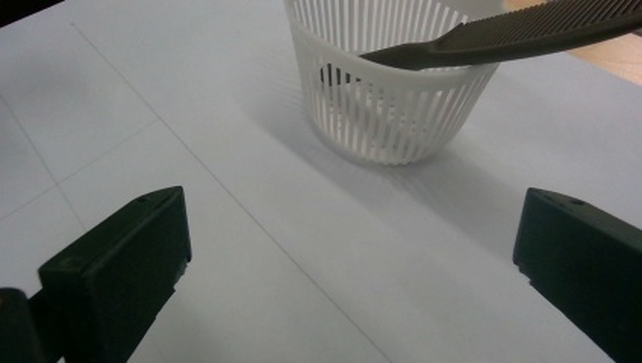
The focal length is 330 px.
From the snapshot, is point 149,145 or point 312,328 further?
point 149,145

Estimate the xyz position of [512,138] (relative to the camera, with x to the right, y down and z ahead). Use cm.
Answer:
(14.7, -3.3, 25.1)

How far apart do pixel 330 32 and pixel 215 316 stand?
0.227 metres

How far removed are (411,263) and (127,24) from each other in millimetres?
376

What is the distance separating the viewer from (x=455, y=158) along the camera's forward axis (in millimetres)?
244

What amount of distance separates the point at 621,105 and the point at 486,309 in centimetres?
20.9

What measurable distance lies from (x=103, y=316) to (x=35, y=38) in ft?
1.416

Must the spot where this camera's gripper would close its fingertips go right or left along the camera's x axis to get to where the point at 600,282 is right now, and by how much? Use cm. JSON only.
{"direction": "right", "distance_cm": 5.0}

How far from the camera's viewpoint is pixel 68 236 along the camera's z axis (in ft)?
0.755

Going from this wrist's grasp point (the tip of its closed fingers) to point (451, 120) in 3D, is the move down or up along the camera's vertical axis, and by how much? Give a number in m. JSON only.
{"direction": "up", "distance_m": 0.044}

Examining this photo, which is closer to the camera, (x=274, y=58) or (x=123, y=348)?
(x=123, y=348)

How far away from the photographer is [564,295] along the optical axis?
7.7cm

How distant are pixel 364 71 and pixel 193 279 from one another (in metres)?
0.163

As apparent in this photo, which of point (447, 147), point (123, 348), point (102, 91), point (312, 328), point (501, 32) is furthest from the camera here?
point (102, 91)

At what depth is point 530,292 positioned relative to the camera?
19.4cm

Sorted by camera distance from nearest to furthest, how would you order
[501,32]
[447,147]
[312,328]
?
[501,32] → [312,328] → [447,147]

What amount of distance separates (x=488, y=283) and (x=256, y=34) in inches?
11.87

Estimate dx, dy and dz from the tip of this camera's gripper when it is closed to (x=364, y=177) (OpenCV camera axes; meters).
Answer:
(0.023, -0.009, 0.128)

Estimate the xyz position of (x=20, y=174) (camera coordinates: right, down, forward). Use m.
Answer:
(-0.238, -0.005, 0.259)

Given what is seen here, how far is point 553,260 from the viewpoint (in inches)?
3.12

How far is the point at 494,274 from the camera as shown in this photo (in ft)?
0.658

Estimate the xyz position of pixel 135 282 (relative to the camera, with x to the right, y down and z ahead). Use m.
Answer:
(-0.037, 0.021, 0.066)

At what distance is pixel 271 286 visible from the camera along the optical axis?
0.205 m

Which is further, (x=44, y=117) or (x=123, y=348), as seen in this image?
(x=44, y=117)

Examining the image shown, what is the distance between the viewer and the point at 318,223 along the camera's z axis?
0.737ft

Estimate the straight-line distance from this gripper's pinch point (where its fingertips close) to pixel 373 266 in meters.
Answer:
0.109

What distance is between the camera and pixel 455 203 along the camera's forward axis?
0.226m
